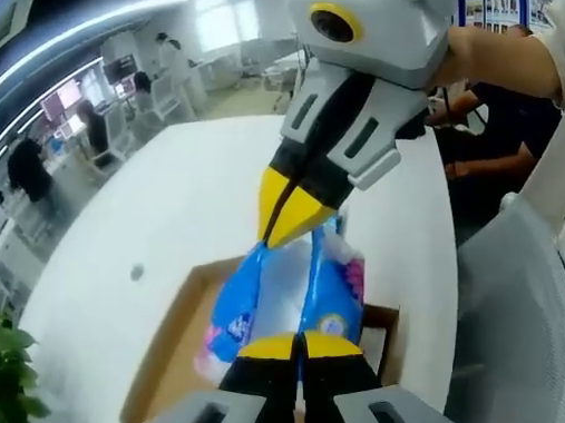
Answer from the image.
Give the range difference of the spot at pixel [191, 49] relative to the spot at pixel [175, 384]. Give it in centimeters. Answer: The gap is 350.5cm.
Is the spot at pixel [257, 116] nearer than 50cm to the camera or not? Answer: No.
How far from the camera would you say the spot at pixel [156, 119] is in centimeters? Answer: Estimated at 257.8cm.
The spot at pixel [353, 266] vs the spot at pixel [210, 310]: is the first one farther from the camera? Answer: No.
